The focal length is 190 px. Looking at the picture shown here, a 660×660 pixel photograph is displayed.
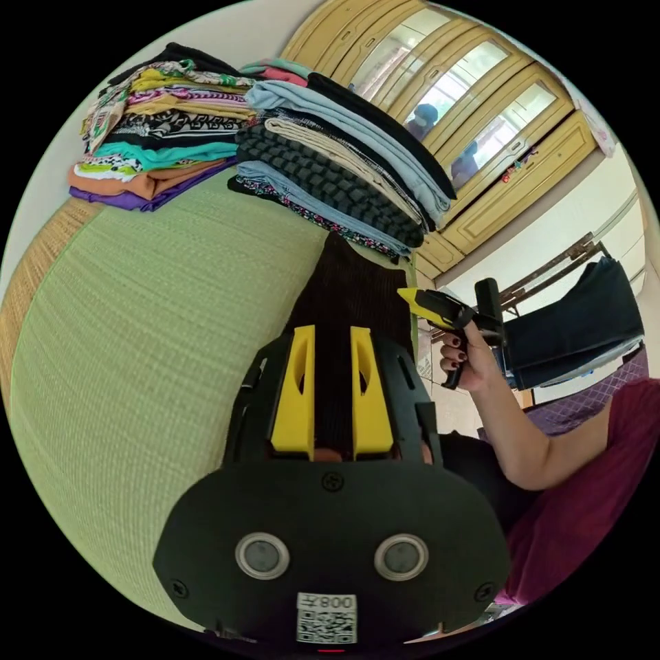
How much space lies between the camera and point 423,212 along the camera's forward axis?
322mm

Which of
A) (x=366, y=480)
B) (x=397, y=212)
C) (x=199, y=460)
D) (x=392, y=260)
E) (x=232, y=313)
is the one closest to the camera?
(x=366, y=480)

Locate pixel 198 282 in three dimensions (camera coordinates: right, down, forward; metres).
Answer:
(-0.187, -0.074, 0.227)

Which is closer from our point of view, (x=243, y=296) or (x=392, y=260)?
(x=243, y=296)

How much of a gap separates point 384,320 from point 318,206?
0.829 ft

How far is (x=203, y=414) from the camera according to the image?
0.179 metres

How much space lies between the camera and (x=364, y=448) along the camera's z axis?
0.203 feet

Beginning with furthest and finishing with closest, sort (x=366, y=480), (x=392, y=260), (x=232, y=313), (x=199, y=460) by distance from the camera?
1. (x=392, y=260)
2. (x=232, y=313)
3. (x=199, y=460)
4. (x=366, y=480)

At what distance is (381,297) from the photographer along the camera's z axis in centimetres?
34.4

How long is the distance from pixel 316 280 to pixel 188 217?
0.885ft

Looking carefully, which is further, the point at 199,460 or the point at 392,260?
the point at 392,260

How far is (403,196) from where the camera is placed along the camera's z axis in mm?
292

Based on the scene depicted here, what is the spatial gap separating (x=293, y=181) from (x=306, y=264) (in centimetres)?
16.8

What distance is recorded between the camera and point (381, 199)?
0.978ft

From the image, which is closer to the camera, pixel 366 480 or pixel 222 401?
pixel 366 480

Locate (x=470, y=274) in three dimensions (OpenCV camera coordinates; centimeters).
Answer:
(120.1, -53.1, 137.3)

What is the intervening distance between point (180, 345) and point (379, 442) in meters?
0.241

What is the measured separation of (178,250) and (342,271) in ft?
0.914

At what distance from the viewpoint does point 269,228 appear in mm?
317

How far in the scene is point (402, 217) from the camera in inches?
12.63

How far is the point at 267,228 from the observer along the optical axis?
315 millimetres

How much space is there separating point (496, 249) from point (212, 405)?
6.049 feet

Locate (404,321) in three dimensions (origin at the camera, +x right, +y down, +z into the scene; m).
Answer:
(0.135, -0.027, 0.344)
